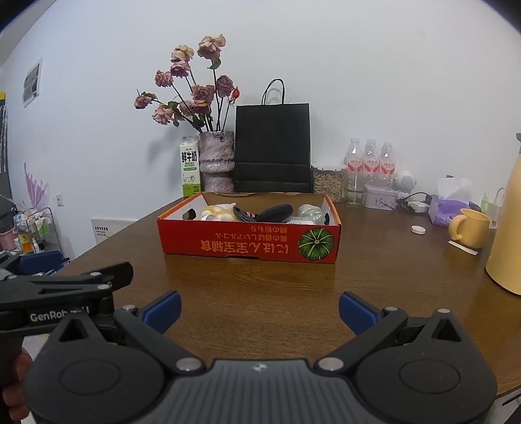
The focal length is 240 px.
Suppose a tracker confused the two and placed the plush toy at the dark green pumpkin's location. In the image, is its error toward the right or left?

Right

Would sliding the dark green pumpkin leftward in the image start closing the horizontal gap to the plush toy?

Yes

